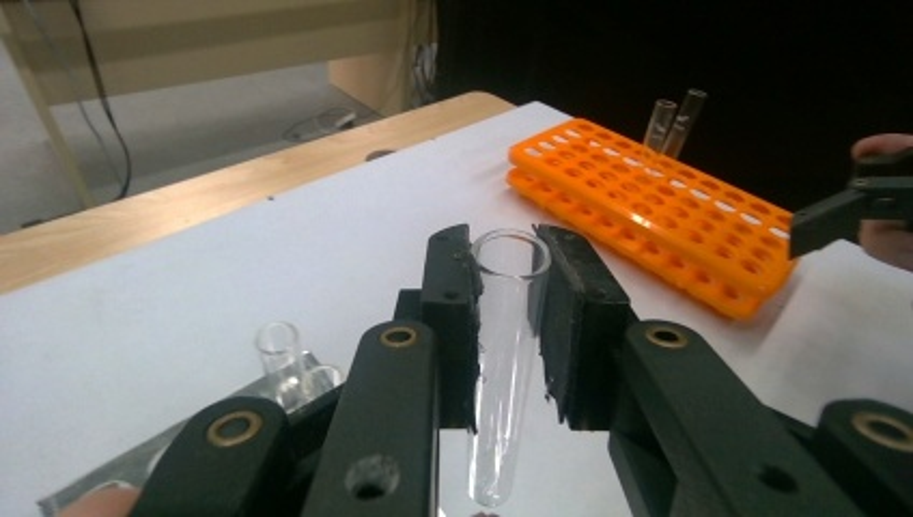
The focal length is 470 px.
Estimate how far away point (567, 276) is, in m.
0.088
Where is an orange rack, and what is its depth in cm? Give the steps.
Position in the image: (703, 231)
Edge pixels: (518, 144), (784, 277)
Apparent size = sqrt((784 - 518)**2 + (277 - 144)**2) = 297 px
True size ~ 23.6 cm
Distance = focal length * true size / apparent size = 470 * 23.6 / 297 = 37.3 cm
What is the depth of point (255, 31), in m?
1.386
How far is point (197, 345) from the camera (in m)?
0.288
